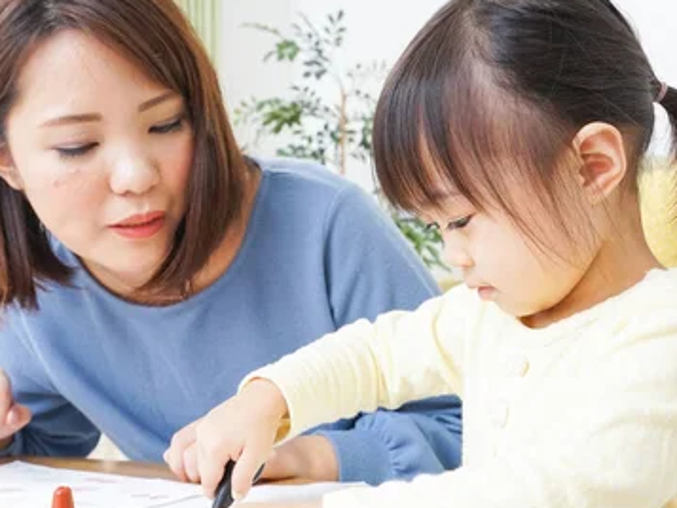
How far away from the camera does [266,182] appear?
61.7 inches

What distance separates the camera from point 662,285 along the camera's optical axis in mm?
944

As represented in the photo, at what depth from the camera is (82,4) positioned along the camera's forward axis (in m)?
1.35

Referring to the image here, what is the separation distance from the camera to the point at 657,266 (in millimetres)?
1037

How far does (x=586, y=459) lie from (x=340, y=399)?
0.32 meters

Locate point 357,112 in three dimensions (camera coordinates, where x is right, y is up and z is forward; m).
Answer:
(0.07, 0.53, 4.97)

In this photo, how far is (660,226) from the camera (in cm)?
321

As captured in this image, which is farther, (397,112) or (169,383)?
(169,383)

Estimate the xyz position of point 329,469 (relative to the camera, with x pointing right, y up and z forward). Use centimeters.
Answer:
(-1, -21, 126)

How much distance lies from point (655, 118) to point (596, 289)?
0.16m

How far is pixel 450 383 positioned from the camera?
3.79ft

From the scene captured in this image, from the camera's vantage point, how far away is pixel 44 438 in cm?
164

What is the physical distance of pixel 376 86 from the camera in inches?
195

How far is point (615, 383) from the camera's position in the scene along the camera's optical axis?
87cm

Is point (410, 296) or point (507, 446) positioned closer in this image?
point (507, 446)

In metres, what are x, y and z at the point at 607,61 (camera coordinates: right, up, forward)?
(0.20, 0.15, 1.00)

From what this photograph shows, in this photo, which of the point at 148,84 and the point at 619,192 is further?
the point at 148,84

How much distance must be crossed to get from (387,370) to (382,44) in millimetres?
3904

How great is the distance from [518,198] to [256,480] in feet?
1.33

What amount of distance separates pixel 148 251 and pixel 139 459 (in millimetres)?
320

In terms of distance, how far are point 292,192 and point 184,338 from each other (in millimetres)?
213
